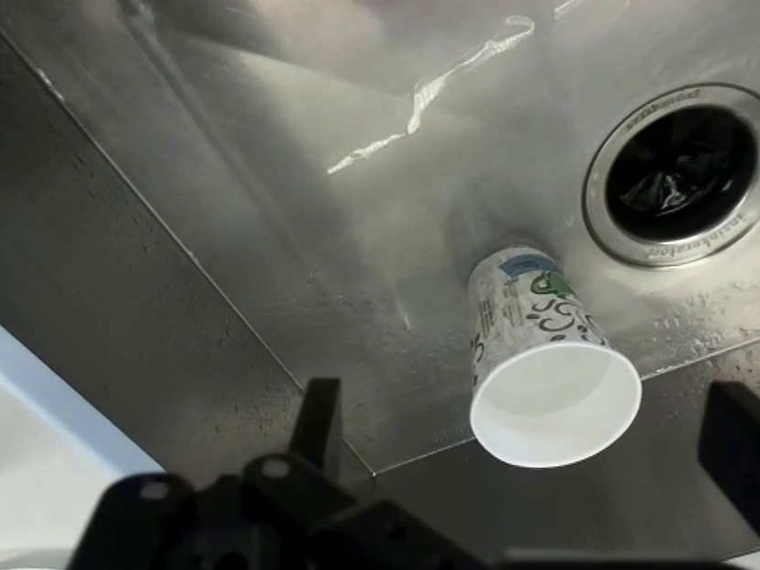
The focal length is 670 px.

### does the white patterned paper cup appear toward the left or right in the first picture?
right

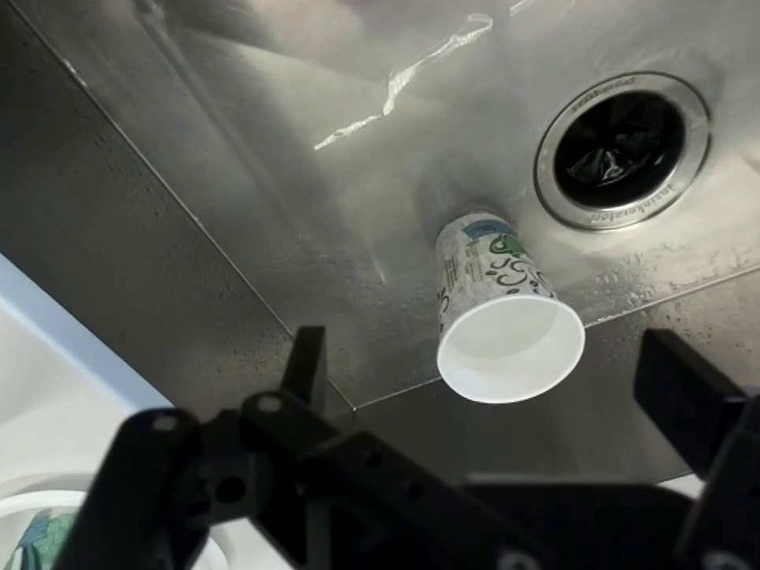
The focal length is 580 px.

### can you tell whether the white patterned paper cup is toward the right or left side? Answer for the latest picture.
right

